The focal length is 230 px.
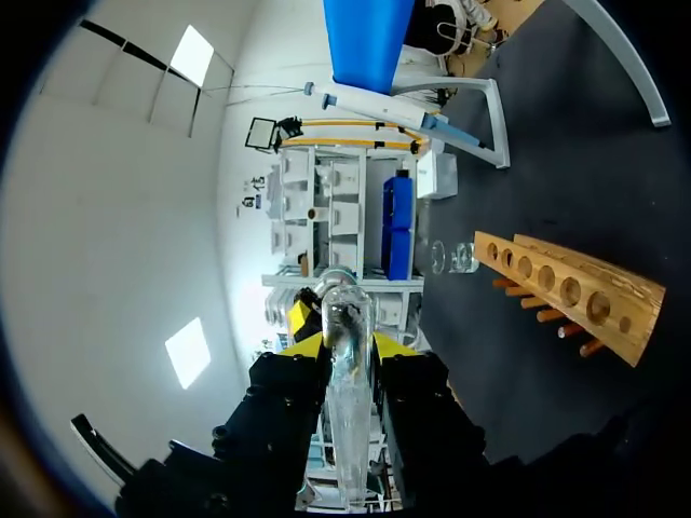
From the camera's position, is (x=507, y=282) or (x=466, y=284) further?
(x=466, y=284)

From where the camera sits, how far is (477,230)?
0.39 metres

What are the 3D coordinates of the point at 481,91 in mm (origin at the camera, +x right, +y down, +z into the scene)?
(251, -309, 300)

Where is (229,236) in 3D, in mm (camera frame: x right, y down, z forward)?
(-1428, -184, 2433)

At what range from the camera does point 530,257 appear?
0.15 m

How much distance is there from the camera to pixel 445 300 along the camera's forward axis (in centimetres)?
54.4

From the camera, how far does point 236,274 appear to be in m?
2.52

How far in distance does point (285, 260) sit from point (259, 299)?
2.093ft

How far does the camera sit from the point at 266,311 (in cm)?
199.9

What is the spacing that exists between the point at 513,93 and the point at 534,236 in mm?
221

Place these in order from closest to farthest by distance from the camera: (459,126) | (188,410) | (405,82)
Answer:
1. (405,82)
2. (459,126)
3. (188,410)

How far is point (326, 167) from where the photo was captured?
1.65 m

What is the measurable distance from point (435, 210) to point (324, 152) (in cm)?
165.1

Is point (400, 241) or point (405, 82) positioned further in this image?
point (400, 241)

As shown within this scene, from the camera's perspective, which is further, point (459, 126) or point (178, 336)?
point (178, 336)

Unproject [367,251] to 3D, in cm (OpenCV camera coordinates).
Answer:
(18.5, -0.5, 240.1)

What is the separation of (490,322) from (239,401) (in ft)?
12.44

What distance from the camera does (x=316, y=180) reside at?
1885 millimetres

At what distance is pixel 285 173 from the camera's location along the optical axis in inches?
69.46

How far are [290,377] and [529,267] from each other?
0.679ft

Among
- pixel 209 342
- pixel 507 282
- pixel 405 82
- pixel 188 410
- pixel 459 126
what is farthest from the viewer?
pixel 209 342

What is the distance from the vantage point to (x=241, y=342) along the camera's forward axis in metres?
2.71

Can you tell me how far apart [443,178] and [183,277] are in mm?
2336
